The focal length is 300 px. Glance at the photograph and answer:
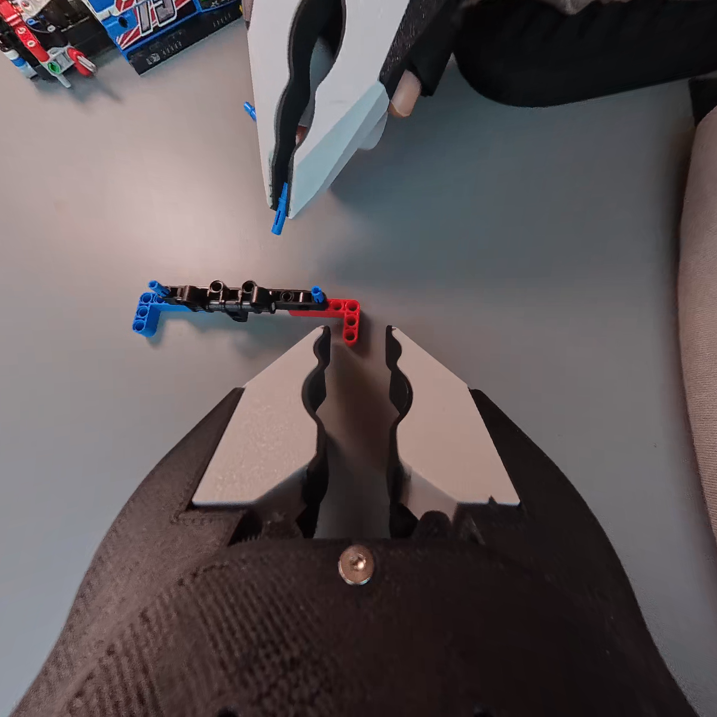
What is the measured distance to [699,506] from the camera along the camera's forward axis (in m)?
0.13

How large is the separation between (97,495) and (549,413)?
221 mm

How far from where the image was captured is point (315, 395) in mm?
104

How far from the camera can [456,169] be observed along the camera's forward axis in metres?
0.18

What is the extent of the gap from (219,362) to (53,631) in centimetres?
13.5

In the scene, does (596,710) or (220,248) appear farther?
(220,248)

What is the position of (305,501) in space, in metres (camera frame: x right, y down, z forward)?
(-0.013, 0.035, 0.073)

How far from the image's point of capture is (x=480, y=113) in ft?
0.63

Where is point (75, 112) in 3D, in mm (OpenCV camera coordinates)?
(-200, -174, 213)

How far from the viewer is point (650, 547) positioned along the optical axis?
12.7cm

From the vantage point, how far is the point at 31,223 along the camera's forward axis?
0.19 meters

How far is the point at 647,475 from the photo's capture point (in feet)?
0.44

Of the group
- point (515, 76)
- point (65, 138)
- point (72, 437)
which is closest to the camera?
point (72, 437)

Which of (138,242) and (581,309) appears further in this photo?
(138,242)

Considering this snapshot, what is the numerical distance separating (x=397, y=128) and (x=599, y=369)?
18.6cm

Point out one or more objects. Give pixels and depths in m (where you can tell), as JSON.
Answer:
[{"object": "red L-piece", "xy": [350, 322], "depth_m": 0.158}, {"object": "lego assembly", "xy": [240, 300], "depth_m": 0.143}, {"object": "box", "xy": [170, 34], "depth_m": 0.217}, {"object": "part-built model", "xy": [38, 38], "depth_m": 0.197}, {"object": "loose blue pin", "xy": [249, 110]}]

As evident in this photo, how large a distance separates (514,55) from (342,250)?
0.518ft

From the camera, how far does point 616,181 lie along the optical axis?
174 mm
